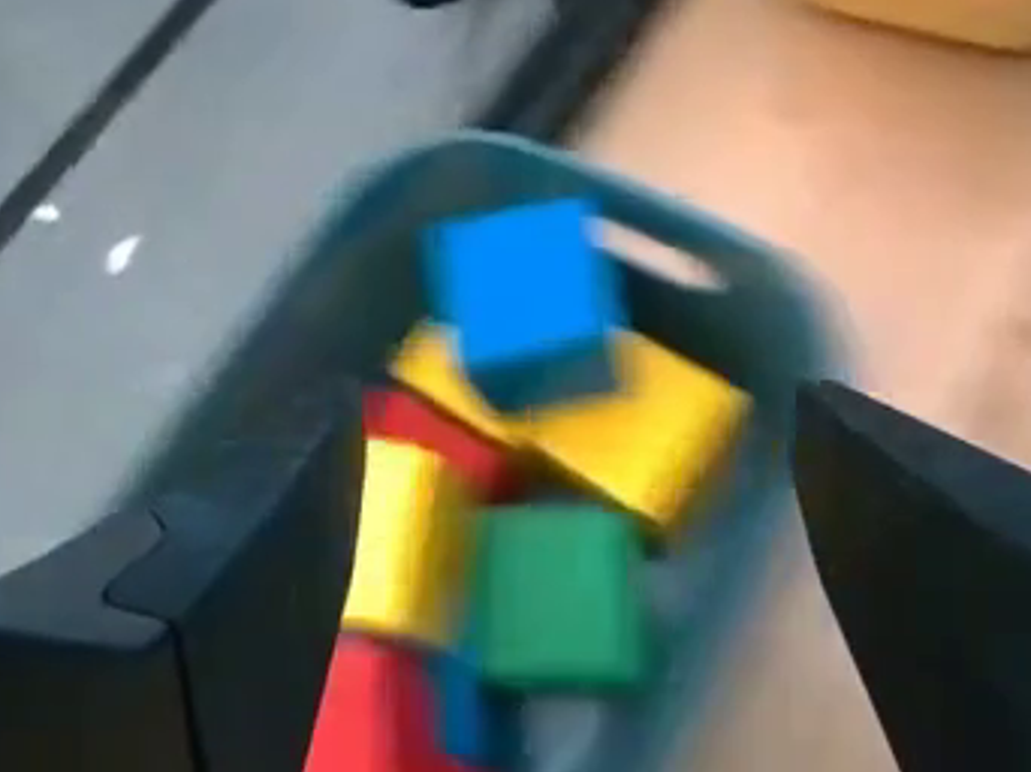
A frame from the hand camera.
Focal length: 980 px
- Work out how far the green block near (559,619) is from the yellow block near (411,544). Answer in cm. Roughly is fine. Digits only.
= 3
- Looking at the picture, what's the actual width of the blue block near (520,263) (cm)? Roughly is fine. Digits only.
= 3
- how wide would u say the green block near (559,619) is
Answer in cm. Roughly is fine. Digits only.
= 3
